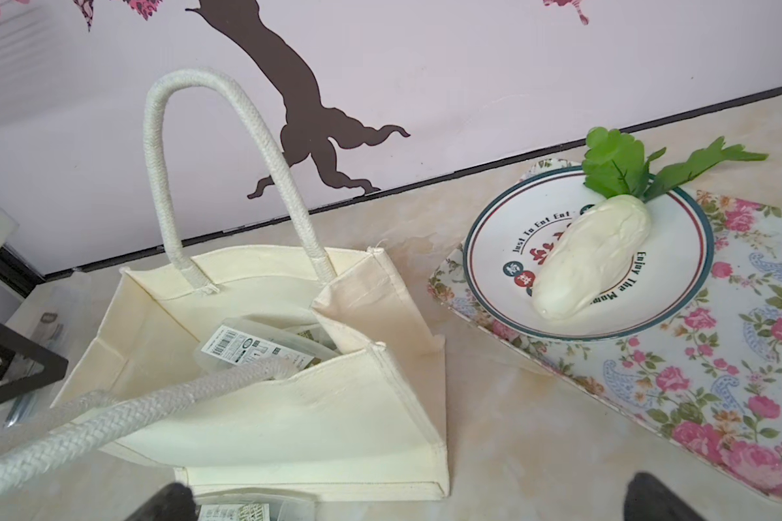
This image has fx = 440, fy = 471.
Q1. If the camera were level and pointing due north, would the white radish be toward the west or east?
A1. east

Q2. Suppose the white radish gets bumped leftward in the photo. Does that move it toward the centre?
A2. yes

